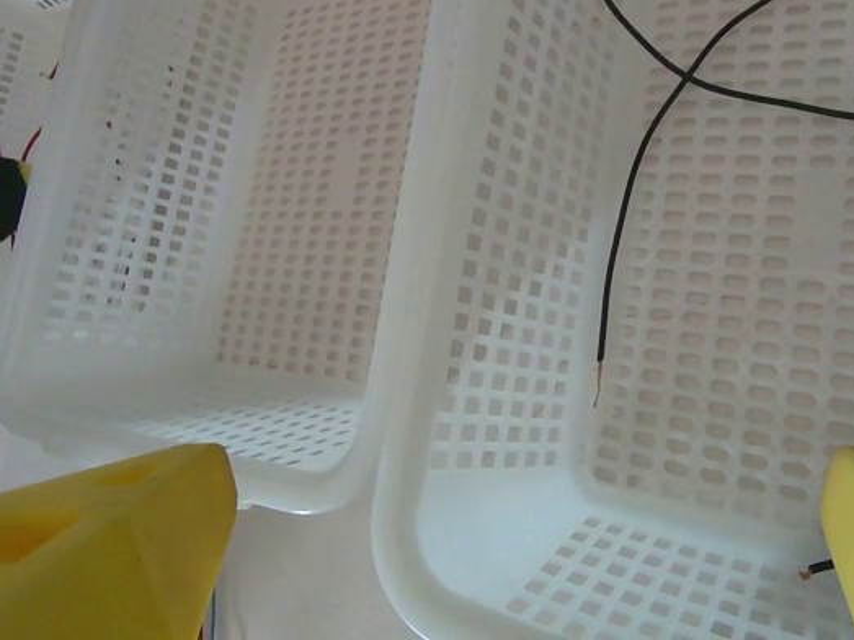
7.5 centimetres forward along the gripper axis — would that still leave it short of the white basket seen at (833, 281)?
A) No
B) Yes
B
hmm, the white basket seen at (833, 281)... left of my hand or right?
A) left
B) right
B
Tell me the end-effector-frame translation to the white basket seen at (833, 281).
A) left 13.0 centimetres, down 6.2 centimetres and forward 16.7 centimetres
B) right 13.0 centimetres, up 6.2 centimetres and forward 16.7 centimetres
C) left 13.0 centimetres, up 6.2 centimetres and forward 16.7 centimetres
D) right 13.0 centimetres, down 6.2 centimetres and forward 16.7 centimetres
D
